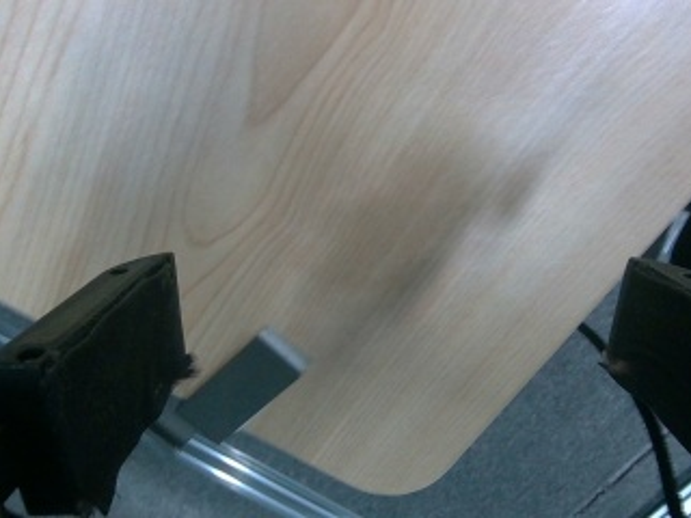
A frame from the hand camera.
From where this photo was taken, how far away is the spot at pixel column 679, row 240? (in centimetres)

35.2 cm

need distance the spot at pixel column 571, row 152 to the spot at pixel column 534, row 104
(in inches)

0.7 in

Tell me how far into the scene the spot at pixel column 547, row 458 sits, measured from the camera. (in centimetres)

84.0 cm

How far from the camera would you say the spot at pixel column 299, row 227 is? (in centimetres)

14.0 cm

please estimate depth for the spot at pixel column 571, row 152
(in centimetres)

13.1 cm

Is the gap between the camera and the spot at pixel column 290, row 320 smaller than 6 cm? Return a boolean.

false

